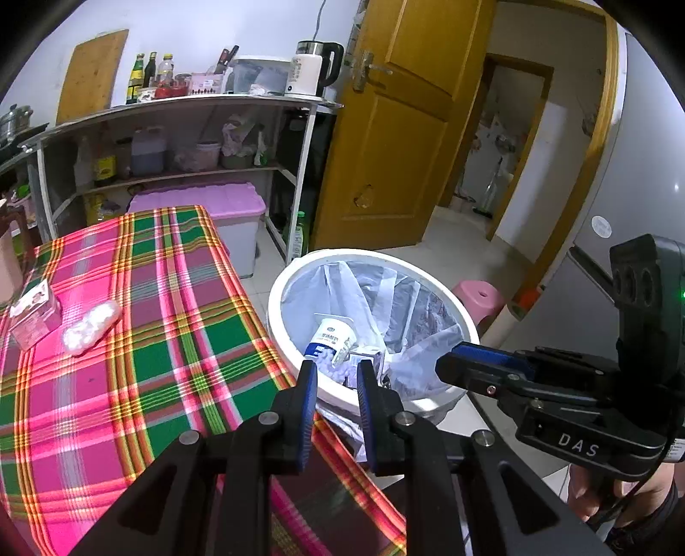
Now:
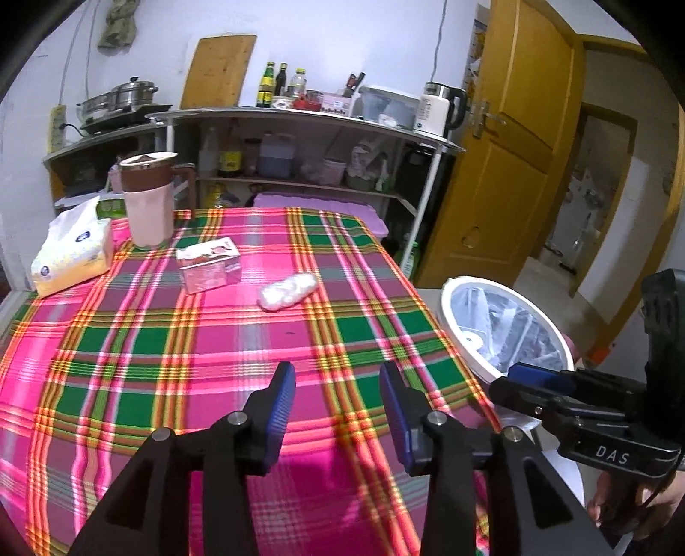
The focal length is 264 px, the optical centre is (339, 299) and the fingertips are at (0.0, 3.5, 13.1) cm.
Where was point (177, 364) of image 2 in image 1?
[19, 431]
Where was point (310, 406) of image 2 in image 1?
[104, 467]
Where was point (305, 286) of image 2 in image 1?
[102, 319]
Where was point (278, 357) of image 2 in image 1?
[79, 412]
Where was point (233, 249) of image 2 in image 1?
[46, 293]
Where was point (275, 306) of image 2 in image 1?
[78, 351]
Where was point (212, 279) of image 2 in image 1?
[35, 331]
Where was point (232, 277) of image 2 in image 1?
[53, 322]
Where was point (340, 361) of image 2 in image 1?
[133, 406]
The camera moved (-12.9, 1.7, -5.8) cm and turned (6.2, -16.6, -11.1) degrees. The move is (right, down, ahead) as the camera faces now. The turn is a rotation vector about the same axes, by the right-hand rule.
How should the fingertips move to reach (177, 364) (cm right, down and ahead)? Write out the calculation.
Match in image 1: (19, 431)
Lens distortion: too large to triangulate
Depth ≈ 19.3 cm
Right of the camera ≈ -14.1 cm
Down from the camera ≈ 5.7 cm
Offset = (right, down, depth) - fingertips = (-14.1, 5.7, 19.3) - (0.0, 3.5, 13.1) = (-14.1, 2.2, 6.2) cm
Between the fingers? no
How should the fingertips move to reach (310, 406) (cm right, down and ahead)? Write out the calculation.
Match in image 1: (104, 467)
Lens distortion: too large to triangulate
Depth ≈ 19.3 cm
Right of the camera ≈ -2.3 cm
Down from the camera ≈ 8.4 cm
Offset = (right, down, depth) - fingertips = (-2.3, 8.4, 19.3) - (0.0, 3.5, 13.1) = (-2.3, 4.9, 6.2) cm
Between the fingers? no
